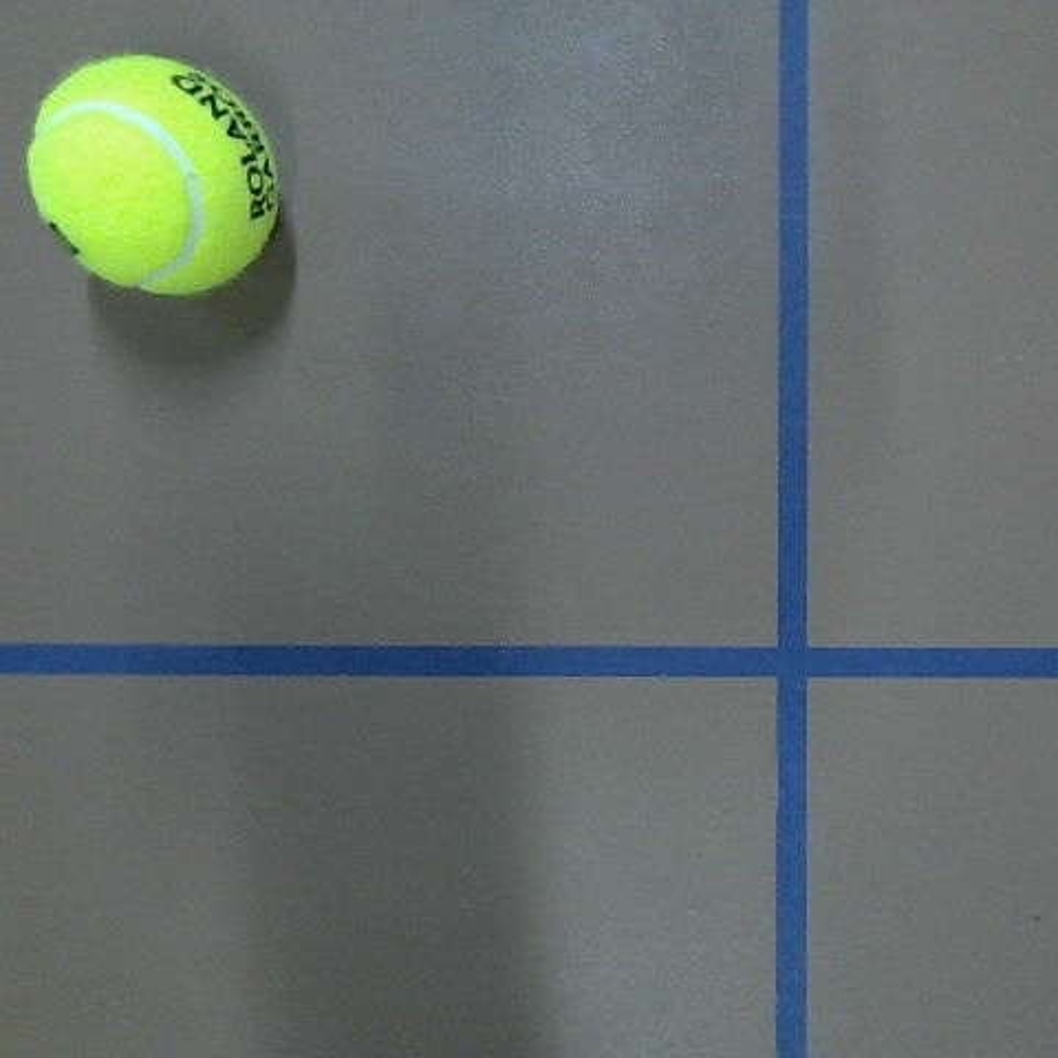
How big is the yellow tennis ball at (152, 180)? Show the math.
Actual size ≈ 6.5 cm
Edge pixels: (127, 284), (182, 64)
Size in pixels = sqrt((182 - 127)^2 + (284 - 64)^2) = 227 px
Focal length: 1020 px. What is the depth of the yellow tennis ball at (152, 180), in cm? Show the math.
Depth = focal length * actual size / size in pixels = 1020 * 6.5 / 227 = 29.2 cm
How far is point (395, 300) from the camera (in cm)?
34.3
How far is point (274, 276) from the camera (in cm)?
34.2
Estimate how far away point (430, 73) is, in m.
0.346
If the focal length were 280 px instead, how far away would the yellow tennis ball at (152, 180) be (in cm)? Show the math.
Depth = focal length * actual size / size in pixels = 280 * 6.5 / 227 = 8.0 cm
